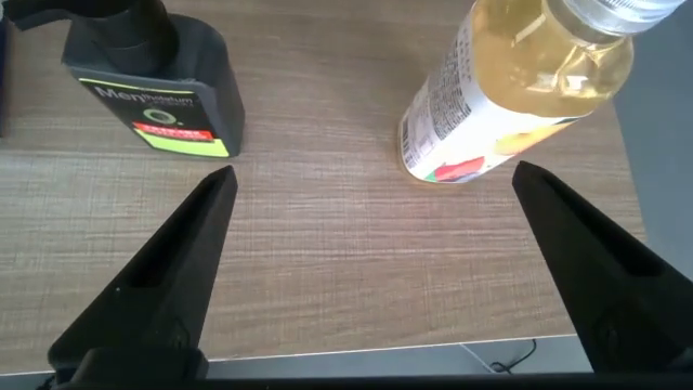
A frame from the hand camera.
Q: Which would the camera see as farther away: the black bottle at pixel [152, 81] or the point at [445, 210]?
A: Comparing how far the black bottle at pixel [152, 81] and the point at [445, 210] are from the camera, the farther is the point at [445, 210].
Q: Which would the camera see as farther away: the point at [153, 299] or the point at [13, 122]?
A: Comparing how far the point at [153, 299] and the point at [13, 122] are from the camera, the farther is the point at [13, 122].
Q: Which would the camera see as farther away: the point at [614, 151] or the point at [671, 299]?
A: Comparing how far the point at [614, 151] and the point at [671, 299] are from the camera, the farther is the point at [614, 151].
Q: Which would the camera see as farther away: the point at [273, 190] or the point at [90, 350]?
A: Comparing how far the point at [273, 190] and the point at [90, 350] are from the camera, the farther is the point at [273, 190].
